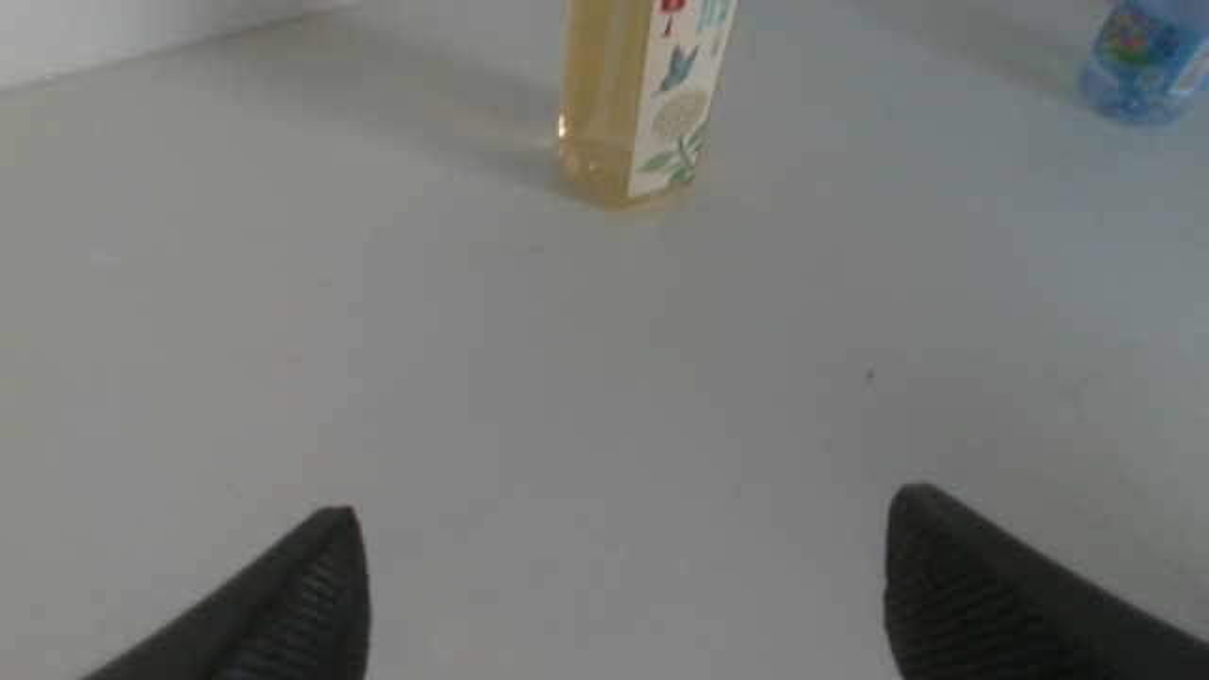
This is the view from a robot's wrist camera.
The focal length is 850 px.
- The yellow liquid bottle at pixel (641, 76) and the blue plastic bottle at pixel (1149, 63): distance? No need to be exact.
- approximately 12 inches
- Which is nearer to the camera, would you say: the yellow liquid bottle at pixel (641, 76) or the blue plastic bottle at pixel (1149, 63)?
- the yellow liquid bottle
